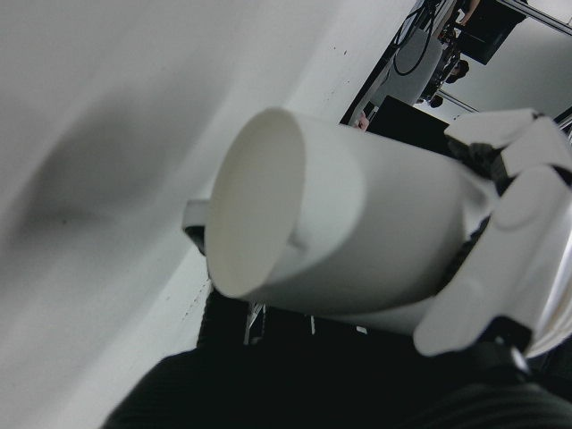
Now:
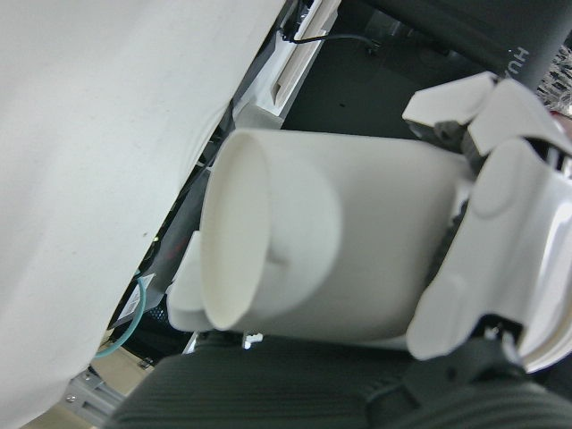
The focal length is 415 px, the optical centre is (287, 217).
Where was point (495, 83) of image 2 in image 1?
on the gripper
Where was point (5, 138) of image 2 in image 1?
out of view
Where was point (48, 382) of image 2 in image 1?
out of view
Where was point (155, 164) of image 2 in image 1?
out of view
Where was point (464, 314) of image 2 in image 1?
moved
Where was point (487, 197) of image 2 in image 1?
moved
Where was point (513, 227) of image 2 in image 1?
moved
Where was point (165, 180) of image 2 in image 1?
out of view
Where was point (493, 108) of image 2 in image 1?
moved
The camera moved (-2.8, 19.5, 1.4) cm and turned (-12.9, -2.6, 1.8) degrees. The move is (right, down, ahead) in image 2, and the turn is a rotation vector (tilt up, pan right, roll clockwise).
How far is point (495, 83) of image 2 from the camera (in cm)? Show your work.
In image 1: it moves with the camera, so can't triangulate
Depth by eye ~ 10.0 cm
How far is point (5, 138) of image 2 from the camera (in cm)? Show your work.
In image 1: out of view, so can't triangulate
Depth by eye ~ 19.5 cm
